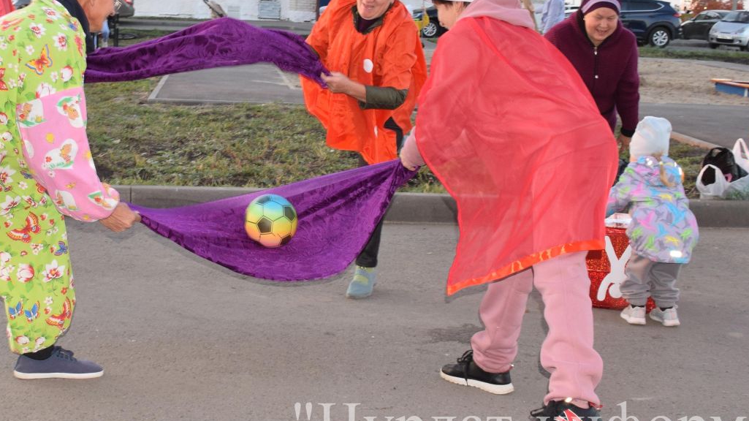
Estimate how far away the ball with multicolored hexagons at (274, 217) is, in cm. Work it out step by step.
Opposite edges: (270, 193), (270, 247)
Actual size ≈ 25.8 cm
Apparent size = 247 - 193 = 54 px
Focal length ≈ 1080 px
Distance from the camera = focal length * actual size / apparent size = 1080 * 25.8 / 54 = 516.0 cm
